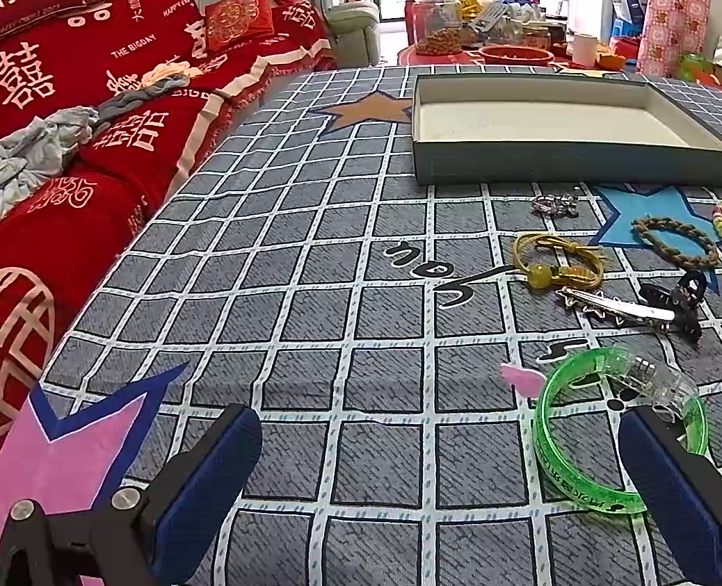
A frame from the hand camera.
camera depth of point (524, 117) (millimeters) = 396
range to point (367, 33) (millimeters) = 2317
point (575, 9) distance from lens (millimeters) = 3255
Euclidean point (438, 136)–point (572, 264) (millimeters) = 207
